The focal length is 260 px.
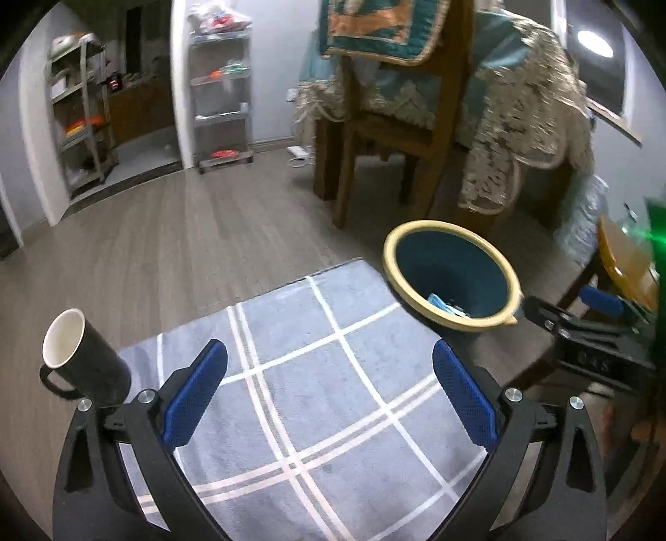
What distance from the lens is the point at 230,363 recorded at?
291 millimetres

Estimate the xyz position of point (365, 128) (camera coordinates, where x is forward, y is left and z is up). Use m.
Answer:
(0.637, -0.099, 0.404)

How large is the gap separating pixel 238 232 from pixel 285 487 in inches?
32.69

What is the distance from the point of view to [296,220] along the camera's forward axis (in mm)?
949

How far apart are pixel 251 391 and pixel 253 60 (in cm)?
167.7

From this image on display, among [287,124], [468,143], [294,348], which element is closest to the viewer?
[294,348]

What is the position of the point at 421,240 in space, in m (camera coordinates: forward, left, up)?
(0.497, -0.185, 0.064)

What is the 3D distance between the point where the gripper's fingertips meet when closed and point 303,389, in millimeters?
181

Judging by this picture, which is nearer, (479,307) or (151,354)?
(151,354)

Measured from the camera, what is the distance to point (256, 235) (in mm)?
871

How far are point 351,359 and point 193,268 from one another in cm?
63.9

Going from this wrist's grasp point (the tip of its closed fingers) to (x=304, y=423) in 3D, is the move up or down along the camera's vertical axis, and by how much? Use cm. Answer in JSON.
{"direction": "down", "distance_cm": 13.3}

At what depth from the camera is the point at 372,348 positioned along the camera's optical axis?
31.9 cm

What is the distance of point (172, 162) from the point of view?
4.825ft

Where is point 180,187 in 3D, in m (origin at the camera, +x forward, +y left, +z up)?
(1.175, 0.822, 0.467)

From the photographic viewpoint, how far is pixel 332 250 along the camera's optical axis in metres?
0.83

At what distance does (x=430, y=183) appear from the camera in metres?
0.54

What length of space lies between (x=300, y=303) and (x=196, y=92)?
1.47 meters

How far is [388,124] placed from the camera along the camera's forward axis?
23.31 inches

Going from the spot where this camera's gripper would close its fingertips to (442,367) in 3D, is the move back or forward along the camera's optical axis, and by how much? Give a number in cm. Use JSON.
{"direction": "back", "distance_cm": 3.0}

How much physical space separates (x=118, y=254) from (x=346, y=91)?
1013 mm

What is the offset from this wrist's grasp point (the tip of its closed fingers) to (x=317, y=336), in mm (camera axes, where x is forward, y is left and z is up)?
(201, 16, -49)

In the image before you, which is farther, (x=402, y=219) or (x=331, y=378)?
(x=402, y=219)

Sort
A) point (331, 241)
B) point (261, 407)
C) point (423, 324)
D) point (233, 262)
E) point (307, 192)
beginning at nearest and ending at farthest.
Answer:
point (261, 407) < point (423, 324) < point (233, 262) < point (331, 241) < point (307, 192)

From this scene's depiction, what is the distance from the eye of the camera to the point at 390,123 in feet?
1.94

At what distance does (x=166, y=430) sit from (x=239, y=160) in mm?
1623

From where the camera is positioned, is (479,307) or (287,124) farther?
(287,124)
